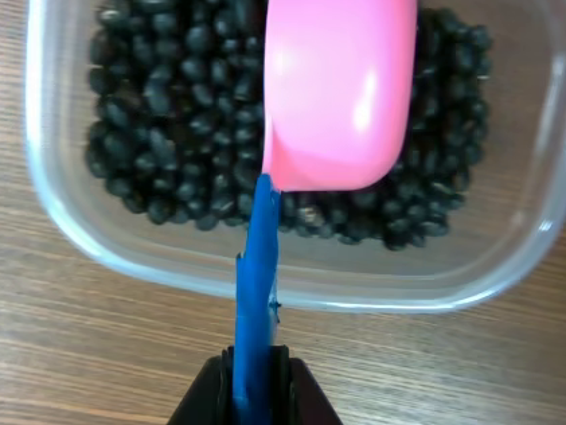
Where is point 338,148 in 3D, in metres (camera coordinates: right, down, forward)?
(0.014, -0.016, 0.111)

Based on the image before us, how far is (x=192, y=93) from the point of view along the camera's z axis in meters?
0.13

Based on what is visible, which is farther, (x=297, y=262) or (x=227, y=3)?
(x=297, y=262)

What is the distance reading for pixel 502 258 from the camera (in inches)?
5.58

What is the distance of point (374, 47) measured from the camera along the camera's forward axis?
0.345ft

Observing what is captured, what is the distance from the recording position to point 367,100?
0.11m

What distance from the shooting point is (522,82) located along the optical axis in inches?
8.00

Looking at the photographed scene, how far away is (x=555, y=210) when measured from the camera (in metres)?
0.14

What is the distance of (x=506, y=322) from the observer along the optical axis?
22.6 centimetres

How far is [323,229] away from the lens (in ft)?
0.55

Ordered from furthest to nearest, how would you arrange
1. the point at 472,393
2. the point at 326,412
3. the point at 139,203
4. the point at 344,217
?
the point at 472,393, the point at 344,217, the point at 139,203, the point at 326,412

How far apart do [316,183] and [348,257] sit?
96mm

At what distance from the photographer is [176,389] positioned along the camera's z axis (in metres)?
0.21

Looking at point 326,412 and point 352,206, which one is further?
point 352,206

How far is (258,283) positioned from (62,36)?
8.5 cm

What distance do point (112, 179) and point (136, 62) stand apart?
3.5cm

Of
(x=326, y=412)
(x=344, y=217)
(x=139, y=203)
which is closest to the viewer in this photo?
(x=326, y=412)

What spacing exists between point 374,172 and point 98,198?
0.08m

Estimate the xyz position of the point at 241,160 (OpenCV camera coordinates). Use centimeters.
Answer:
(-1.4, -1.7, 14.2)

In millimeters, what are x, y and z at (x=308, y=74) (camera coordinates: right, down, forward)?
(6, -33, 105)

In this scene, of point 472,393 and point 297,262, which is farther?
point 472,393

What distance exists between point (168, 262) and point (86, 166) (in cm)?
3.7

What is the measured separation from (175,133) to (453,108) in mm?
101
